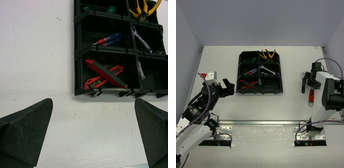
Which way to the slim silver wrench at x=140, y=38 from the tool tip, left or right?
Right
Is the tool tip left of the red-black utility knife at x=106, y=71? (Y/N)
Y
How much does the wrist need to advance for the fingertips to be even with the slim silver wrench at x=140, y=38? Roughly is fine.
34 centimetres
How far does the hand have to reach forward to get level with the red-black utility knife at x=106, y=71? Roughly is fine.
19 centimetres
